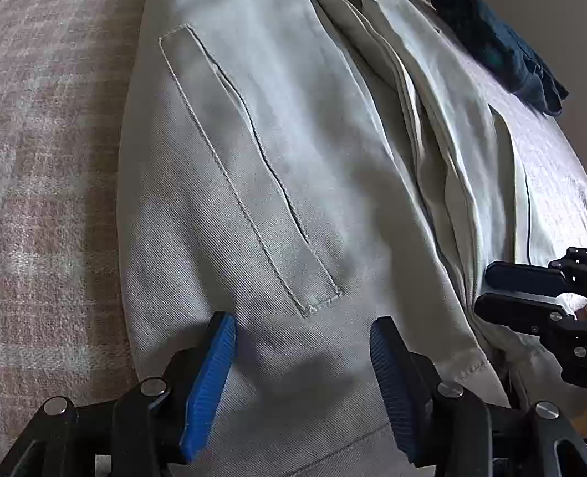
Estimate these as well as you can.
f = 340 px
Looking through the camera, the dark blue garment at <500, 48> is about 42.9 centimeters away.
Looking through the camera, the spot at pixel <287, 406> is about 11.4 centimeters away.
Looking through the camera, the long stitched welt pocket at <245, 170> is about 14.0 centimeters away.
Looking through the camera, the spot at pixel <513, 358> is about 18.2 centimeters away.
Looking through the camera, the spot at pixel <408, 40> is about 27.5 centimeters away.
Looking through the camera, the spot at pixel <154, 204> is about 12.8 centimeters away.
